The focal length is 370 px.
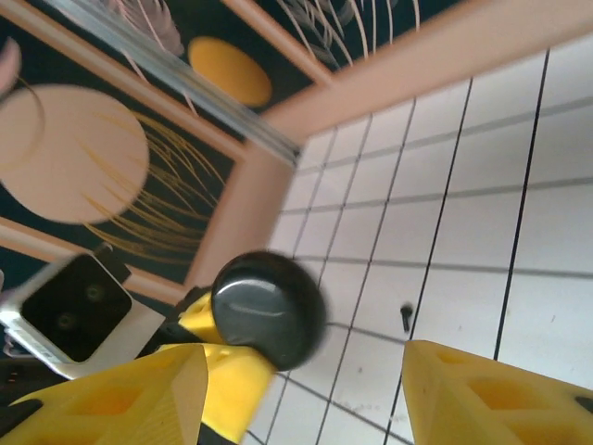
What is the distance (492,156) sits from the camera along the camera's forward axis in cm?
46.1

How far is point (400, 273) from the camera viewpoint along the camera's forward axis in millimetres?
493

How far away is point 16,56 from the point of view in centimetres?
62.6

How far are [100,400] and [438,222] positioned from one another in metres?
0.470

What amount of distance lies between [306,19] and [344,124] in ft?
0.829

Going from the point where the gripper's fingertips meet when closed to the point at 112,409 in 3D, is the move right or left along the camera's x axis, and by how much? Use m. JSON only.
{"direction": "left", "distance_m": 0.039}

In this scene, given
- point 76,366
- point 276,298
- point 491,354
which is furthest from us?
point 491,354

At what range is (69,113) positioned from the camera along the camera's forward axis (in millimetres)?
666

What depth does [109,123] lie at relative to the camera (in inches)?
27.68

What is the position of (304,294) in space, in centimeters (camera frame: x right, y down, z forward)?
(0.3, 2.4, 12.9)

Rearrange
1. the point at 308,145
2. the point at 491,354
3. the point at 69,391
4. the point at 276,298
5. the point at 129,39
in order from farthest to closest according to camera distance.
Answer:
the point at 308,145, the point at 129,39, the point at 491,354, the point at 276,298, the point at 69,391

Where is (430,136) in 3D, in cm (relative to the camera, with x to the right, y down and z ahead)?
(20.7, -13.8, 56.2)

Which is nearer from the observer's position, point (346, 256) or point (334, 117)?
point (346, 256)

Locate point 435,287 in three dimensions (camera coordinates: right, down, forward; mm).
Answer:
(169, 74, 442)

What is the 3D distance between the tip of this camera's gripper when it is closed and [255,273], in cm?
4.6

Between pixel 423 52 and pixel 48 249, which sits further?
pixel 48 249

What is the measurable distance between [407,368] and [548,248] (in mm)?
357

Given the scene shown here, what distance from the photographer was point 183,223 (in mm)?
777

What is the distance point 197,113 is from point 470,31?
1.814ft

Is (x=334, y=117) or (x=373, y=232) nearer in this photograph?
(x=373, y=232)

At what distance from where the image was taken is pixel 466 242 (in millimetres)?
437

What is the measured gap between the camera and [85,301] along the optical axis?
0.579ft

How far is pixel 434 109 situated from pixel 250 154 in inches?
17.54

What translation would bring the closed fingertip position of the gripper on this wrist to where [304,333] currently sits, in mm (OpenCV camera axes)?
(1, 3, 36)

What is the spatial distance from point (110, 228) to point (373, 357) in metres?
0.533

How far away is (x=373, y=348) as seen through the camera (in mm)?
473

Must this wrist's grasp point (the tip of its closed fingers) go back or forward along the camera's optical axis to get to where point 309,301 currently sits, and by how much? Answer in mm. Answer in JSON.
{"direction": "forward", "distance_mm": 36}
